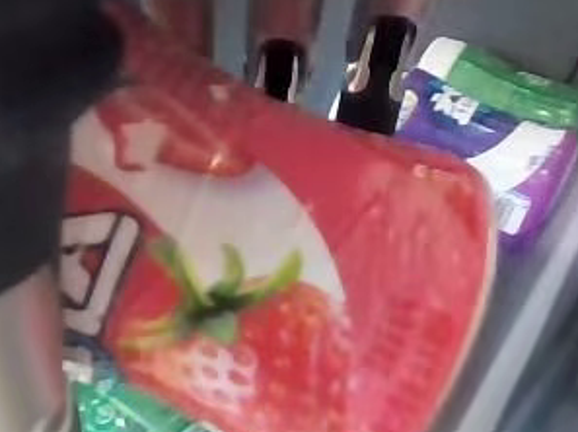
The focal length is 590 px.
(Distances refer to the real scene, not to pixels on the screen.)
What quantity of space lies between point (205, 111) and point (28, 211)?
0.037 m

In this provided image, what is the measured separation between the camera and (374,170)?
0.308 feet

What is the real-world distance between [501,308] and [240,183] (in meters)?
0.176

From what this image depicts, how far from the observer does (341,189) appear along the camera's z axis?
92 mm

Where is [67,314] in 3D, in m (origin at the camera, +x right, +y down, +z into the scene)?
(-0.033, 0.015, 0.086)

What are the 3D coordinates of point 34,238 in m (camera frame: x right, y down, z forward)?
(-0.028, 0.003, 0.063)

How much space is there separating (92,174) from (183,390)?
36mm

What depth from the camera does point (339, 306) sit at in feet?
0.301

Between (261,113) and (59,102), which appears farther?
(261,113)

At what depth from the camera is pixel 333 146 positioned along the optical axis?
3.68 inches

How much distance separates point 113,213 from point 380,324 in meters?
0.043

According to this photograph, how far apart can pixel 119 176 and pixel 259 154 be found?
0.022 m

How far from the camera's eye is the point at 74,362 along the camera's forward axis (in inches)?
3.48

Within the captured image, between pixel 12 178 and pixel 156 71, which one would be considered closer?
pixel 12 178

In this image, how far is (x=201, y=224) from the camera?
0.288 ft

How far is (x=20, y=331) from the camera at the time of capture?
0.067 meters

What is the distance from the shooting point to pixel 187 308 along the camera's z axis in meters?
0.088

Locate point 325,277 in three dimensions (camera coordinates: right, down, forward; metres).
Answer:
(0.005, 0.009, 0.091)

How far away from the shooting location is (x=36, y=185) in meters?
0.059

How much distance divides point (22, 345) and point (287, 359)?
0.129ft

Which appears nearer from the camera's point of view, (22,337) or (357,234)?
(22,337)
